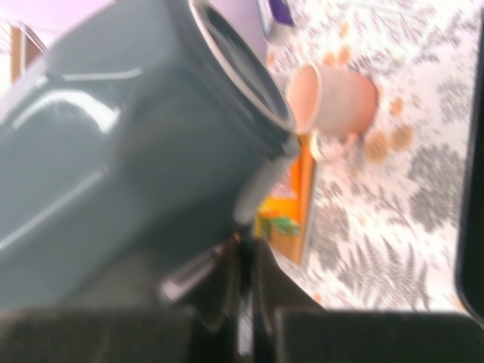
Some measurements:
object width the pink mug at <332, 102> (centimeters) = 11.6
